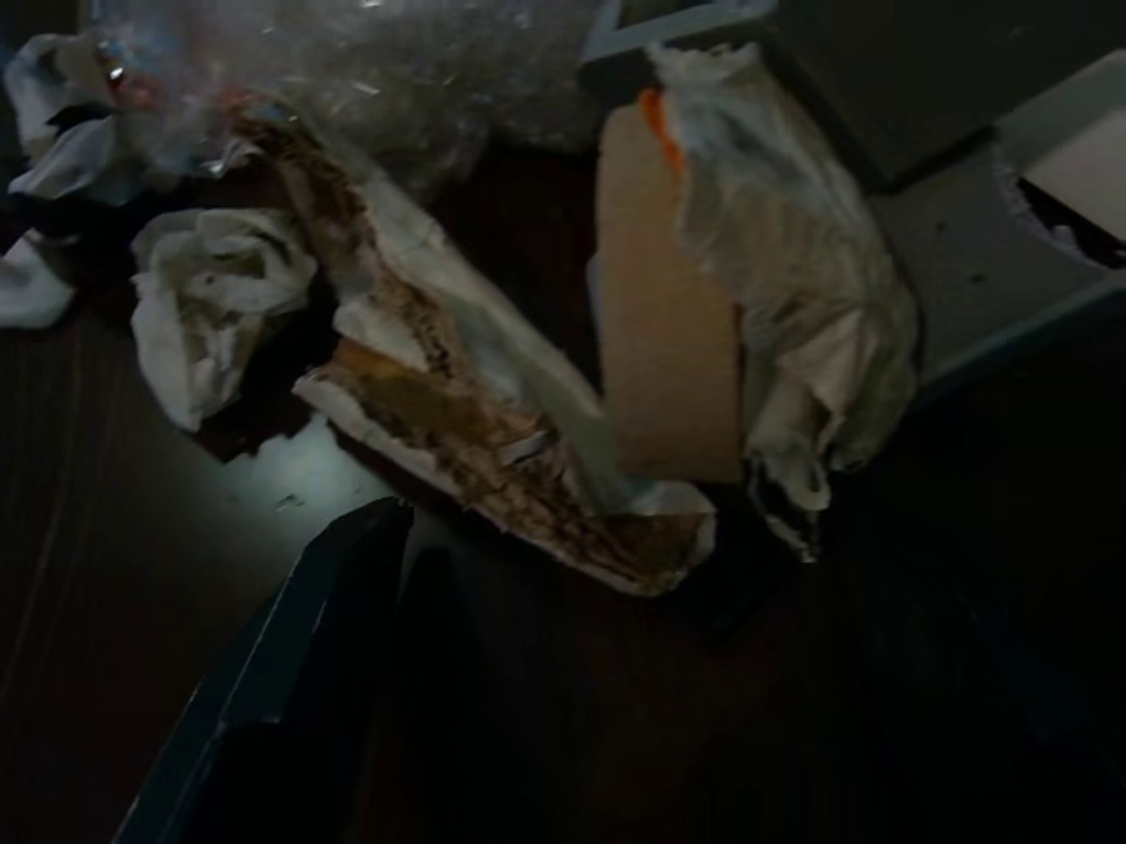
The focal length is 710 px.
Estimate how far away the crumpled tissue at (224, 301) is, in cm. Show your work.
Actual size ≈ 3.8 cm
Edge pixels: (224, 210), (224, 408)
Size in the image = 408 - 210 = 198 px
Distance from the camera = focal length * actual size / size in the image = 710 * 3.8 / 198 = 13.6 cm
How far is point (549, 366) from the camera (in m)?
0.105
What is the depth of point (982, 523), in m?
0.102
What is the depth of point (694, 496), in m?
0.100
